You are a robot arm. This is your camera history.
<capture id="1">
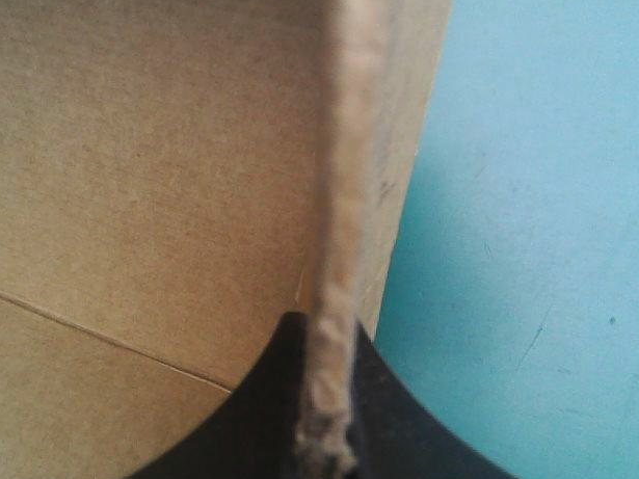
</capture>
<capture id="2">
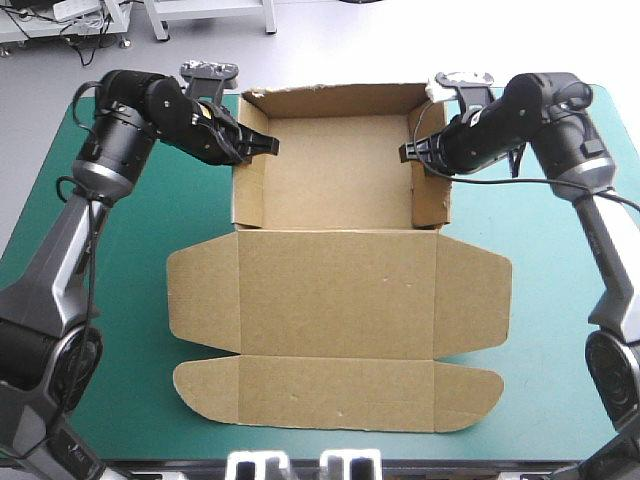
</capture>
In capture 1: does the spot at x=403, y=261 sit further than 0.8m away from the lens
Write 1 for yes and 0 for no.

0

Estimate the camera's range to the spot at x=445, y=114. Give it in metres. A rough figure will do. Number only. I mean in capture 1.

0.32

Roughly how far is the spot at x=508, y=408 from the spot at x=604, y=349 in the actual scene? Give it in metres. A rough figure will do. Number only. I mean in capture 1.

0.06

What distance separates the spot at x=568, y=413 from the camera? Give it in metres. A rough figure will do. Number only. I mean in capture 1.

0.29

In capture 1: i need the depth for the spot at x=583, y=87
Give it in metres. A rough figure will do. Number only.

0.30

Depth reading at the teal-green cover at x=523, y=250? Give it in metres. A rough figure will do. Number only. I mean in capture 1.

0.30

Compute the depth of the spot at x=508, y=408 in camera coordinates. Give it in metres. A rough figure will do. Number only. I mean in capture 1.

0.30

